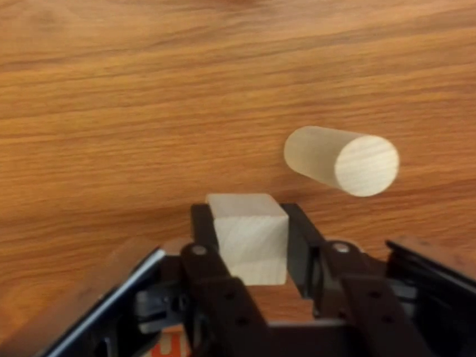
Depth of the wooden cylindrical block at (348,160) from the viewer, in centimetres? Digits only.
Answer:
20.0
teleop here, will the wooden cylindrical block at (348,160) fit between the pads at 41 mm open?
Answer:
Yes
